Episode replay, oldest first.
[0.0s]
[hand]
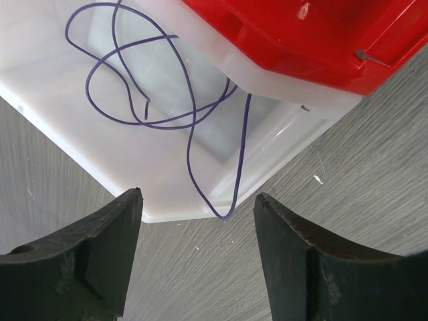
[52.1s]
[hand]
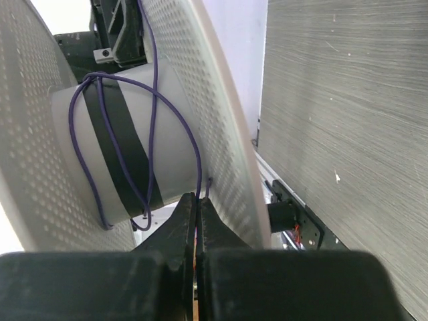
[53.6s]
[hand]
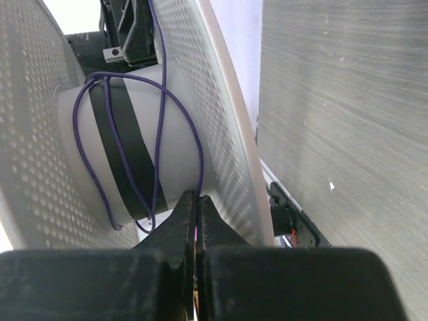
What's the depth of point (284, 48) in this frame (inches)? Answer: 21.7 inches.
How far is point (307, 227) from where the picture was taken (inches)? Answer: 21.3 inches.
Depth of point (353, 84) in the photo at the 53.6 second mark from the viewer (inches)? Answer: 14.9 inches.
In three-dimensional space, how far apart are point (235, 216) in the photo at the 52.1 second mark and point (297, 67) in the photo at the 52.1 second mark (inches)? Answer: 19.8 inches.
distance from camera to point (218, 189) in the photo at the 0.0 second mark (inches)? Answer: 7.1 inches.
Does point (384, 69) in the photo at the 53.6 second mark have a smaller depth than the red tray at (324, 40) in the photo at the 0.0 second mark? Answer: Nope.
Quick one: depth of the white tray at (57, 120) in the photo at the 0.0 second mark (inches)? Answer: 6.8 inches.
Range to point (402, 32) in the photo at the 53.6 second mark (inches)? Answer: 11.9 inches.
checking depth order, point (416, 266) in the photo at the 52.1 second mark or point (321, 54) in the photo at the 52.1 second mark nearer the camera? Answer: Point (416, 266) in the photo at the 52.1 second mark.
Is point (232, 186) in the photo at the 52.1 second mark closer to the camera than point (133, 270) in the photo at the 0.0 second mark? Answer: Yep.
